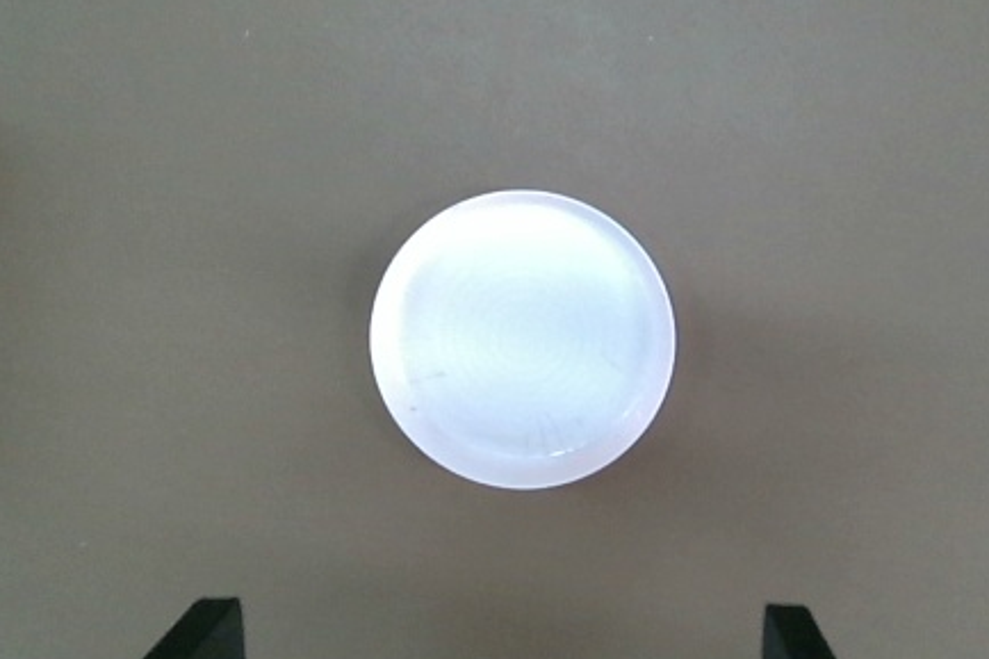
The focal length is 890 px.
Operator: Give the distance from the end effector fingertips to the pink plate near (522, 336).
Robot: 385 millimeters.
